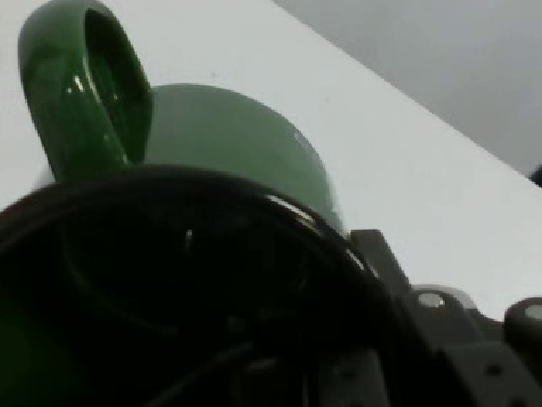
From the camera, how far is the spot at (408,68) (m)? I'd estimate 1.013m.
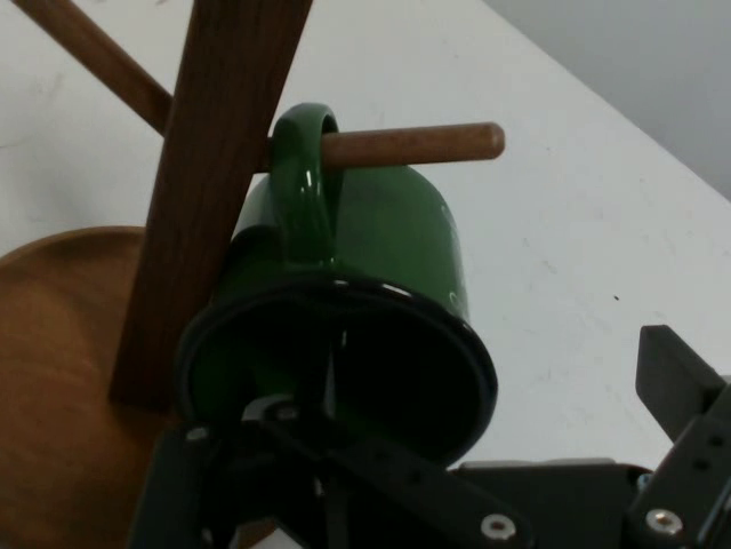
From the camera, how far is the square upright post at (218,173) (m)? I'd estimate 0.172m.
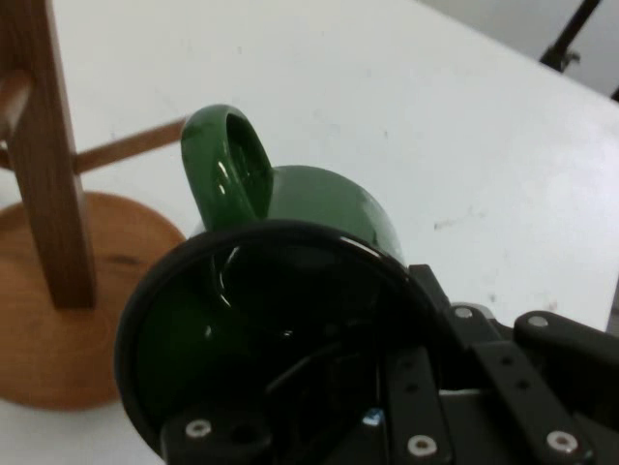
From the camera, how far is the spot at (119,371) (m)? I'd estimate 0.151m.
